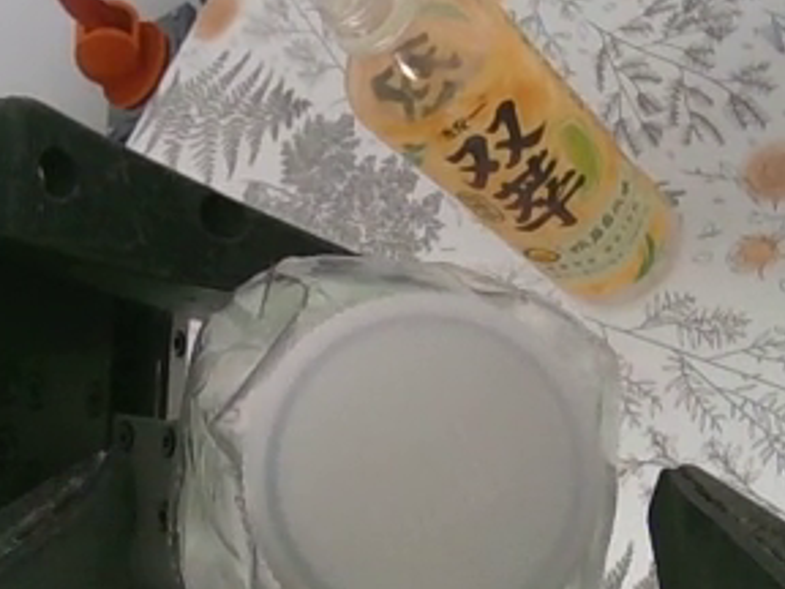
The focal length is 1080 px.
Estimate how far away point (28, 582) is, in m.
0.108
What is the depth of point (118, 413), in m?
0.202
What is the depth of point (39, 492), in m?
0.127
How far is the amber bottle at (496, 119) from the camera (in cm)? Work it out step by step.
Physical size ~ 5.6 cm
Opposite edges: (431, 178), (551, 71)
Size in pixels = sqrt((551 - 431)**2 + (178 - 71)**2) = 161 px
Depth = focal length * physical size / size in pixels = 1080 * 5.6 / 161 = 37.6 cm
